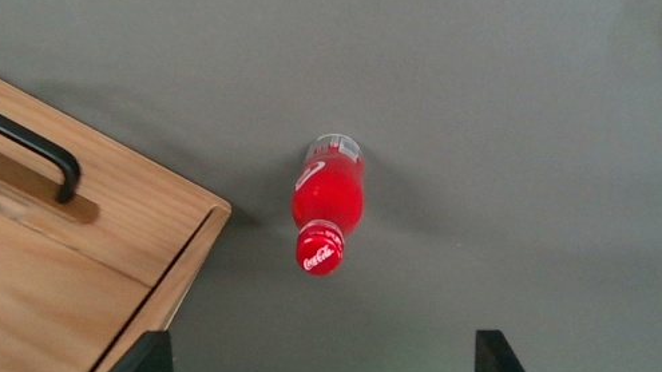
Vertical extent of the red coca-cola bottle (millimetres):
186
